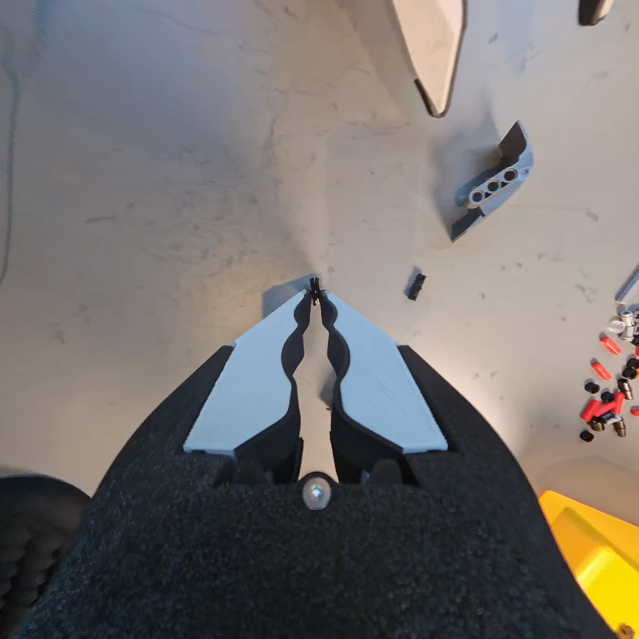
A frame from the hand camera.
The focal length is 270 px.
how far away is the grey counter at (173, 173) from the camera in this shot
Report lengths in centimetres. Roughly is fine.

14

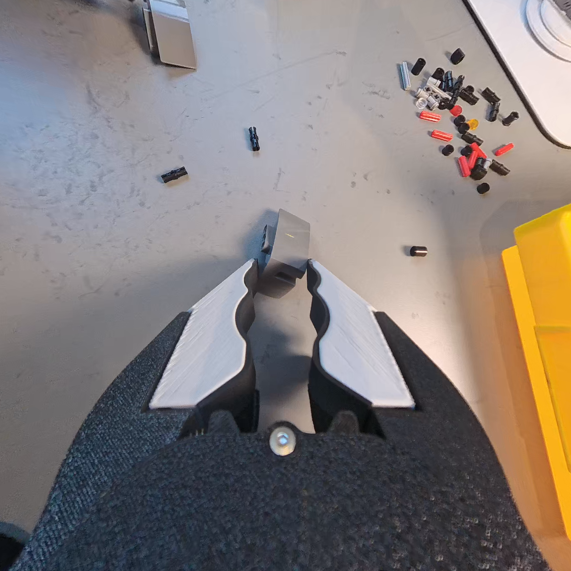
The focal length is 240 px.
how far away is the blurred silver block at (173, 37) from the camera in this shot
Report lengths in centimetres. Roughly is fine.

16

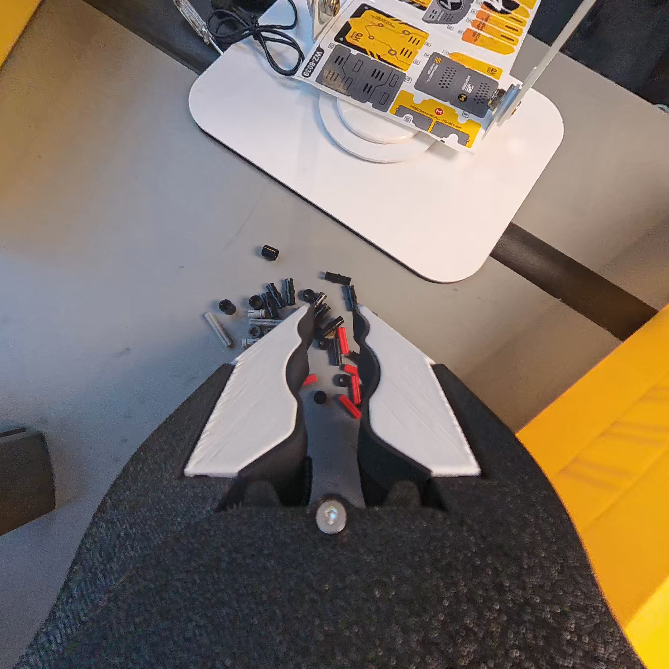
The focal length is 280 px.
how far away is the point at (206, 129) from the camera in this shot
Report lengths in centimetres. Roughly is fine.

18

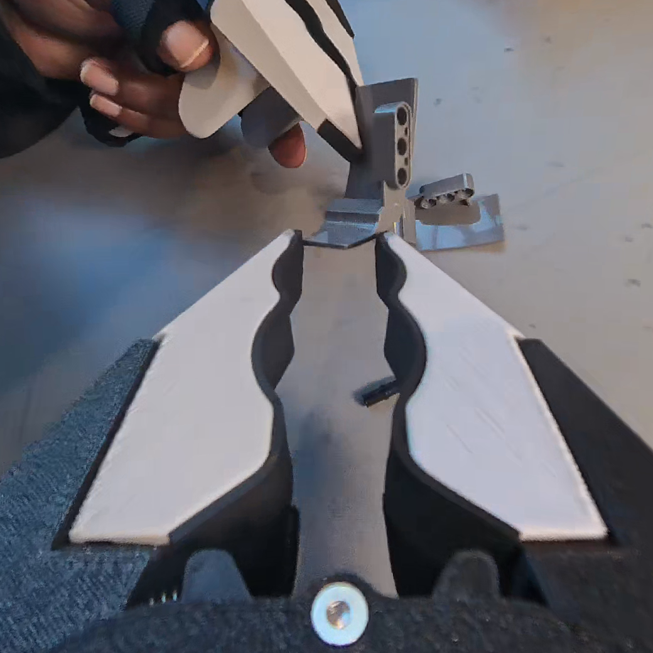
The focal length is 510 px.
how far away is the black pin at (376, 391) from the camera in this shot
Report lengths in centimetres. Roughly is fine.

19

